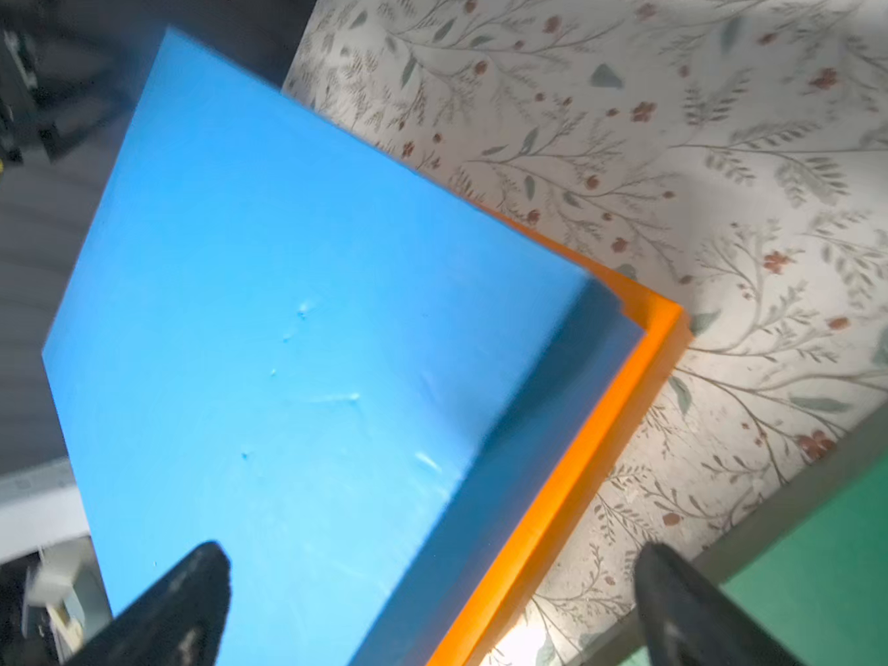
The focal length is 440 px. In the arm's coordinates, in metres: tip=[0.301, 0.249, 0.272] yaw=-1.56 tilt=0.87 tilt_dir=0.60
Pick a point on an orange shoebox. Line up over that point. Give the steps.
Orange shoebox: pixel (512, 580)
Spot straight below the gripper: (646, 472)
Error right in the image ≈ -0.052 m
Error up in the image ≈ -0.046 m
Image right, in the arm's axes = (cos(yaw), sin(yaw)) = (cos(-1.56), sin(-1.56)) = (0.011, -1.000)
Image up, in the arm's axes = (-sin(yaw), cos(yaw)) = (1.000, 0.011)
Move = error right × image right + error up × image up = -0.052 × (0.011, -1.000) + (-0.046) × (1.000, 0.011) = (-0.047, 0.051) m
Target = tip + move = (0.301, 0.249) + (-0.047, 0.051) = (0.254, 0.300) m
Length of the move = √((-0.047)² + 0.051²) = 0.069 m
Lined up already (within 0.02 m)? 0.069 ≥ 0.02, so no
